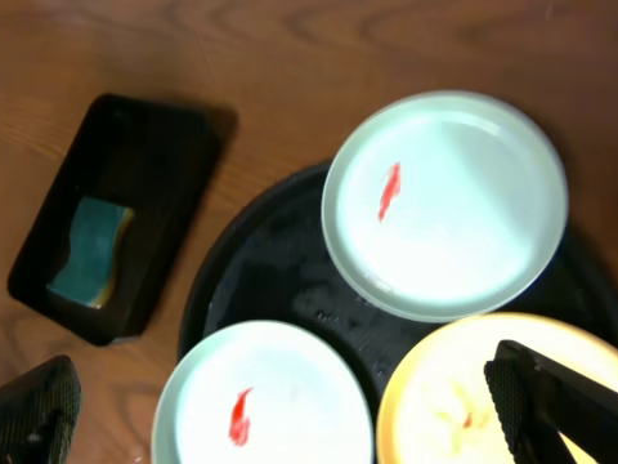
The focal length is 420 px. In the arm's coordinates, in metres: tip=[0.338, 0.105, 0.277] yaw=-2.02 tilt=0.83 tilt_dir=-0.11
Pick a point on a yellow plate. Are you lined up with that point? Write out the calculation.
Yellow plate: at (470, 400)
Spot straight below the gripper: (389, 381)
Gap right in the picture ≈ 0.058 m
Gap up in the picture ≈ -0.013 m
Picture right, in the arm's axes = (cos(yaw), sin(yaw)) = (cos(-2.02), sin(-2.02)) = (-0.434, -0.901)
Picture up, in the arm's axes = (-sin(yaw), cos(yaw)) = (0.901, -0.434)
Move = gap right × picture right + gap up × picture up = 0.058 × (-0.434, -0.901) + (-0.013) × (0.901, -0.434) = (-0.037, -0.047) m
New position = tip + move = (0.338, 0.105) + (-0.037, -0.047) = (0.301, 0.058) m
Distance to move = √((-0.037)² + (-0.047)²) = 0.060 m
Lined up (within 0.02 m)? 0.060 ≥ 0.02, so no
